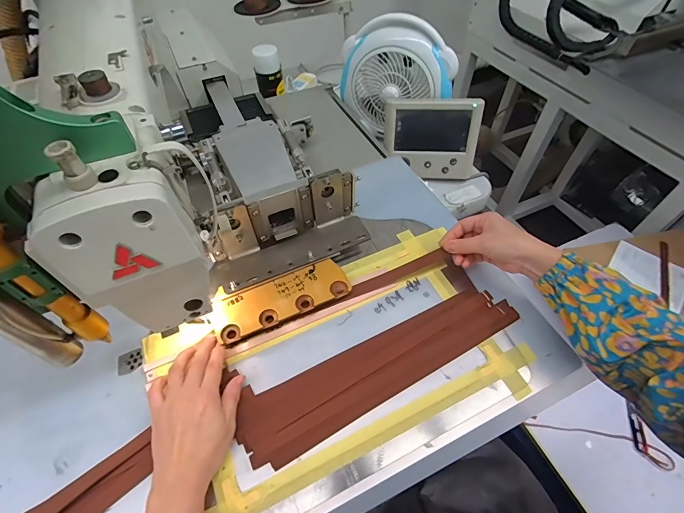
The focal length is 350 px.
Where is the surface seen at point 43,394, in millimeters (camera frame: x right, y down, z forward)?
(-359, 166, 424)

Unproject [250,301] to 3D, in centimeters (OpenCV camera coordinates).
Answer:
(-12.1, 6.0, 46.5)

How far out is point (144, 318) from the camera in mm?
352

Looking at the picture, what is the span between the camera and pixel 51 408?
0.414 meters

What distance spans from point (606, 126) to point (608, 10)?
1.042 ft

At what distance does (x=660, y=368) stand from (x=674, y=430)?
7.1 cm

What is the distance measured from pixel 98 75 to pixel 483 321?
1.644 ft

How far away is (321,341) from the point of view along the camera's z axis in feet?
1.486

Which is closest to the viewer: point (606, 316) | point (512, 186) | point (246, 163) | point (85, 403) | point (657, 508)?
point (606, 316)

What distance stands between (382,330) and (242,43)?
861mm

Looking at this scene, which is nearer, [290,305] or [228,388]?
[228,388]

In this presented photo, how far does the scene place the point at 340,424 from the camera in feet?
1.317

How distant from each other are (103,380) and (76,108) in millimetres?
312

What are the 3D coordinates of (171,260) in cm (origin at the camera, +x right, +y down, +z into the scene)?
(-14.6, 0.4, 30.1)

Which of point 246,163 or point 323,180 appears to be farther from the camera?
point 246,163

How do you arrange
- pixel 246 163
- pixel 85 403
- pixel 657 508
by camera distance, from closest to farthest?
pixel 85 403 < pixel 246 163 < pixel 657 508

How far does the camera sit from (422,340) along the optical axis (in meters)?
0.452

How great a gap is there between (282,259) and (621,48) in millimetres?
1034

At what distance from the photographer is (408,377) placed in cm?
43.3

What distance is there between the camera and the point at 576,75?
3.385ft

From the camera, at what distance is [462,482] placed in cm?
54.1

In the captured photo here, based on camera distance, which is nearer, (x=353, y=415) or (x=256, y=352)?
(x=353, y=415)

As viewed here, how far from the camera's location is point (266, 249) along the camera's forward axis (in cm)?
51.1
